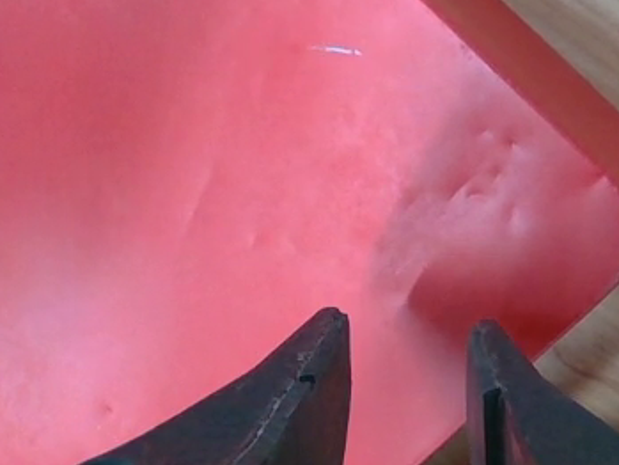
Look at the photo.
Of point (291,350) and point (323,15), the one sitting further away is point (323,15).
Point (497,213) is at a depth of 145 mm.
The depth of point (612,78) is 190 mm.
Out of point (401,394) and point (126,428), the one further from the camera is point (126,428).
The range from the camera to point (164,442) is 90 mm.
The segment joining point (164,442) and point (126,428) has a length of 129 mm.
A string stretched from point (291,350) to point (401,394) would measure 47 mm.
